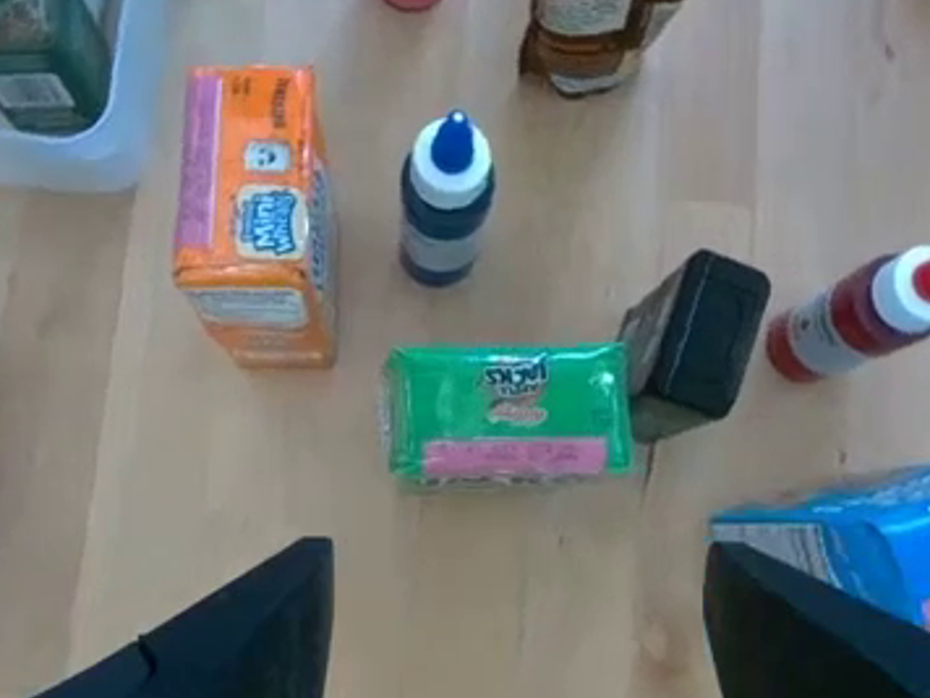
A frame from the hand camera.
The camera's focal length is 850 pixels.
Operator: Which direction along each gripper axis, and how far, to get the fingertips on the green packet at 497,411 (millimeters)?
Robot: right 6 millimeters, down 24 millimeters, forward 136 millimeters
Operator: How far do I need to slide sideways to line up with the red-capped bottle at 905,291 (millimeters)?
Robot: right 150 millimeters
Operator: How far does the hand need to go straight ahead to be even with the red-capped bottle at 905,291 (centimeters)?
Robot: approximately 19.3 centimeters
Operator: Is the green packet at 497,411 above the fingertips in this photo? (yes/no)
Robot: yes
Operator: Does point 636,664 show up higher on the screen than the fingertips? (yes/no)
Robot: no
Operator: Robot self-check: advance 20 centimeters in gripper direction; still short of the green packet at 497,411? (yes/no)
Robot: no
